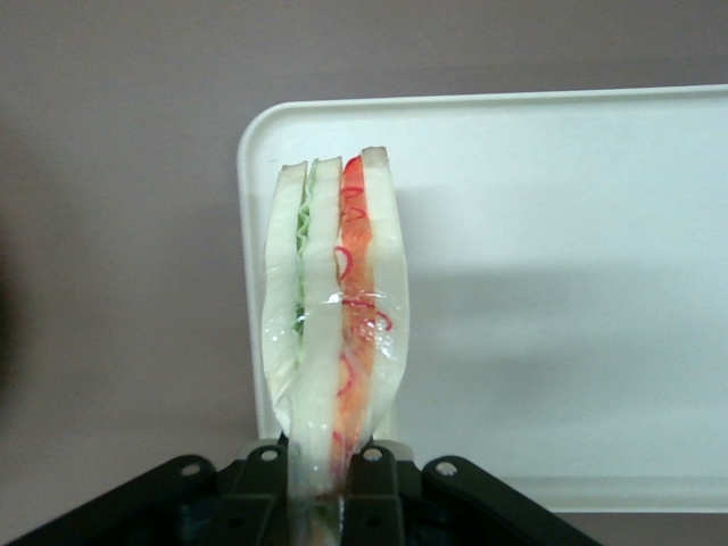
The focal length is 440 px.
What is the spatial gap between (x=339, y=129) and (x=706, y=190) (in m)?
0.22

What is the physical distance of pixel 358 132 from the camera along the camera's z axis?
0.27m

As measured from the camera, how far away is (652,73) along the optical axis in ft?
0.83

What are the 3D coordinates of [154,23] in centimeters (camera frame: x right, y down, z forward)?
(-12.8, -15.4, 26.4)

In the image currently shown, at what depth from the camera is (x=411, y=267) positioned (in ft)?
0.91

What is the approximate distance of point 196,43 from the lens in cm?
26.4

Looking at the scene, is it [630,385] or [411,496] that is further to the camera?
[630,385]

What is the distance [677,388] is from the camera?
0.930ft

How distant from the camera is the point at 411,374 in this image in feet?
0.95

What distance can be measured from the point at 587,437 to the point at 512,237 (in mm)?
145

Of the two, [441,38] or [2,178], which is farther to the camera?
[2,178]

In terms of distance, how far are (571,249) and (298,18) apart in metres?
0.21

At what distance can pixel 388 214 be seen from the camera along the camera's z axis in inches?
6.08

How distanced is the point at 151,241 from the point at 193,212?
0.115 feet

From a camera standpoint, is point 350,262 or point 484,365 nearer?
point 350,262

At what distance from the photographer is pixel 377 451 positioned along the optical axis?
0.388 ft

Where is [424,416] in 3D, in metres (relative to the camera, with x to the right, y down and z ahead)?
(0.039, 0.092, 0.294)
